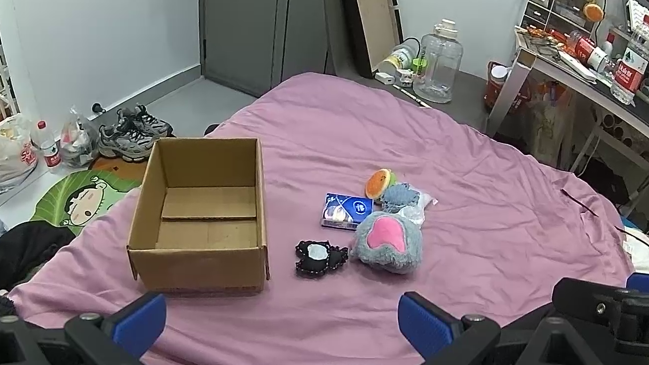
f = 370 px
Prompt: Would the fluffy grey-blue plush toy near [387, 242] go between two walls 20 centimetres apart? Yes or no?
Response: Yes

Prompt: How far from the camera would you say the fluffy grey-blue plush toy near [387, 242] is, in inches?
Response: Around 16.5 inches

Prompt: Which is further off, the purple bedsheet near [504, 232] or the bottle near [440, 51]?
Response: The bottle

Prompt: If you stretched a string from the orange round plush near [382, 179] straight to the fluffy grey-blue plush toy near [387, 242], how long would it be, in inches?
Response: Around 6.3 inches

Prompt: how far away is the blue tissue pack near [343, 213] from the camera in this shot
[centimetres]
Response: Around 51.3 centimetres

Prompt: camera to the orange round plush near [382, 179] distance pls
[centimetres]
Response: Around 55.1 centimetres

